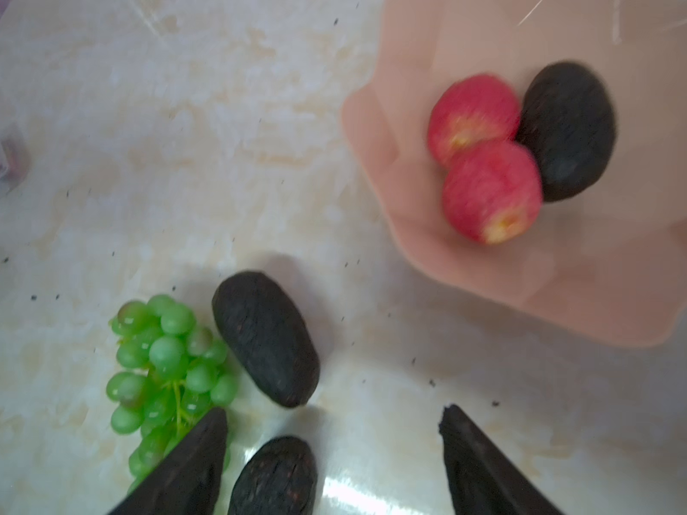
**Question:** how far is the avocado at column 566, row 131 off the gripper line vertically in the hand cam
Reply in plain English.
**Answer:** According to the wrist camera, the avocado at column 566, row 131 sits relative to the claw's center line at 0.074 m up.

**Question:** Euclidean distance, fingertips → the fruit bowl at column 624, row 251? Reply in plain English.
**Answer:** The gap between the jaw tips and the fruit bowl is about 0.197 m.

**Question:** I need to center on the red fruit at column 492, row 188. Shift left or right? Reply in plain English.
**Answer:** For alignment with the red fruit at column 492, row 188, the direction of travel is right.

**Question:** By how much, and which way, is the avocado at column 566, row 131 off to the side of the gripper? Reply in plain English.
**Answer:** The left/right gap between the gripper fingers and the avocado at column 566, row 131 measures 0.137 m to the right.

**Question:** How far above or below the gripper's pointing line is the red fruit at column 492, row 188 in the wrist camera image? Reply in plain English.
**Answer:** In the eye-in-hand camera, the up/down gap between the gripper's aim and the red fruit at column 492, row 188 is 0.049 m up.

**Question:** From the tips of the fingers, how far forward along the approach axis is the red fruit at column 492, row 188? Reply in plain English.
**Answer:** Along the gripper's pointing direction, the red fruit at column 492, row 188 lies ahead of the fingertips by 0.092 m.

